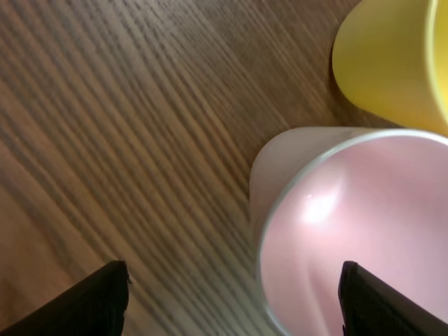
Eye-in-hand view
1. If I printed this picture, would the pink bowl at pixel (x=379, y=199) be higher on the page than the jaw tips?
Yes
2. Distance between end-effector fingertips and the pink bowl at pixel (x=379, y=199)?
About 8.4 cm
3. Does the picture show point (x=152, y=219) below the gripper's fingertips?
No
